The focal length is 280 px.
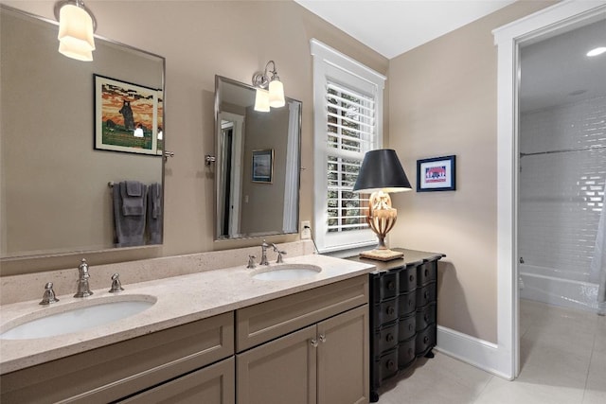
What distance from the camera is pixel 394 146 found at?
2.71 metres

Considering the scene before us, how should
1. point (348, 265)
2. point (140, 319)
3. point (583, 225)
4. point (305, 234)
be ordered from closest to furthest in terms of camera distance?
point (140, 319)
point (348, 265)
point (305, 234)
point (583, 225)

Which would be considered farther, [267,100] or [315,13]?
[315,13]

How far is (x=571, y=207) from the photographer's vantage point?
3398 mm

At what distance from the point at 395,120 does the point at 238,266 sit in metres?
2.04

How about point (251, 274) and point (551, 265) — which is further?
point (551, 265)

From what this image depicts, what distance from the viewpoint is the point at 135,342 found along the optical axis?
82cm

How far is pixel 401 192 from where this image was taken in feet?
8.72

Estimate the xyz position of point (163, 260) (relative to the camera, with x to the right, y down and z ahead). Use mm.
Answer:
(-686, 288, 1358)

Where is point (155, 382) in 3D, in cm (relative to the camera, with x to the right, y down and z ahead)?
(-46, 56, 86)

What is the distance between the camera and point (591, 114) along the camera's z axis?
327cm

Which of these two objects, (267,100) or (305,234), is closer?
(267,100)

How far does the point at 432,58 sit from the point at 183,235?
2471 millimetres

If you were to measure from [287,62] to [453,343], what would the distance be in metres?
2.54

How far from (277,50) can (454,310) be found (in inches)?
95.6

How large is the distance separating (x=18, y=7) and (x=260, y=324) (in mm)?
1553

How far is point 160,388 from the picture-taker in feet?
2.84

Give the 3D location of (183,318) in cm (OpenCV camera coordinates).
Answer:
(-39, 38, 90)

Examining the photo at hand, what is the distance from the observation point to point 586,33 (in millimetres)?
2096

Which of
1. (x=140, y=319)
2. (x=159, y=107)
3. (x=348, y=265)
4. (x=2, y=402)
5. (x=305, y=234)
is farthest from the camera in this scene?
(x=305, y=234)

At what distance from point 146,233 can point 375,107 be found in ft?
7.18

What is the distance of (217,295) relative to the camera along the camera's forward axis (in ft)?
3.59

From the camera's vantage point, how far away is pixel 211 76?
1.57 m
